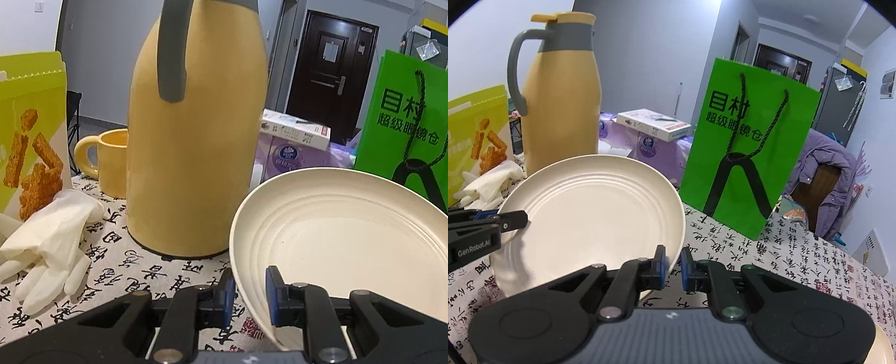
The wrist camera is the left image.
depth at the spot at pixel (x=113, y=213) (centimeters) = 34.2
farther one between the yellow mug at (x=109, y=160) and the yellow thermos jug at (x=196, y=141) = yellow mug
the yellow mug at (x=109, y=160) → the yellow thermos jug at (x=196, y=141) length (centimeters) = 18.6
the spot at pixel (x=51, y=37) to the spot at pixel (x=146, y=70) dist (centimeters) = 253.7
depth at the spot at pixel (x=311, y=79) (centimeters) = 441.6
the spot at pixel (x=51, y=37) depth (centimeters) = 191.4
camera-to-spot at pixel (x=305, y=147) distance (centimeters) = 42.2
